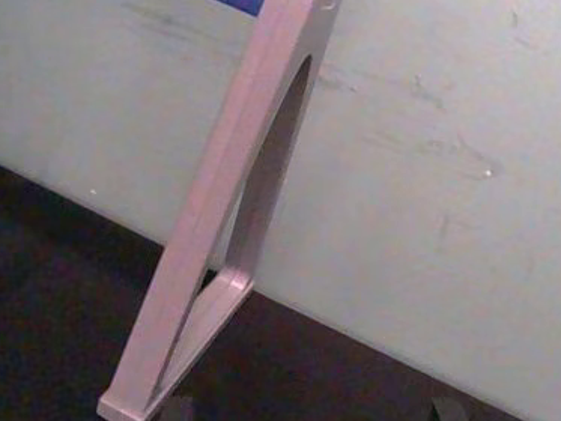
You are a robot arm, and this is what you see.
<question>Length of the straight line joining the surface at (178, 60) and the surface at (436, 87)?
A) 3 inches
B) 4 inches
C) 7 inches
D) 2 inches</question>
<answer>C</answer>
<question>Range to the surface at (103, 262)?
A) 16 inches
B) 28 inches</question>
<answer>A</answer>
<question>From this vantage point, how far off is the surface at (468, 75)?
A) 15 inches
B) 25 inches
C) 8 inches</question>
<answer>A</answer>
